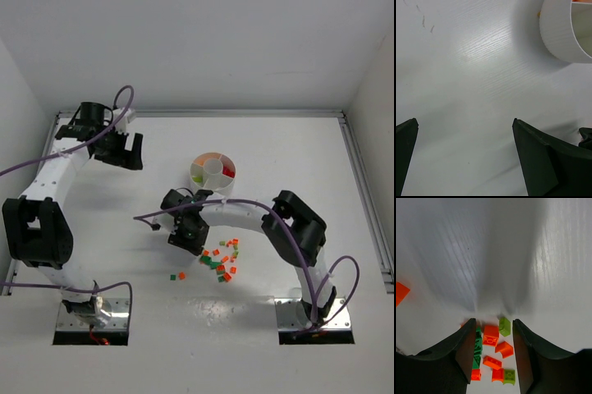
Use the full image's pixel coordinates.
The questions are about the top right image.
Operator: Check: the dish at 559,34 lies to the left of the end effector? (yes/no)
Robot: no
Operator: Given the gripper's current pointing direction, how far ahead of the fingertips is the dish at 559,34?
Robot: approx. 14.6 cm
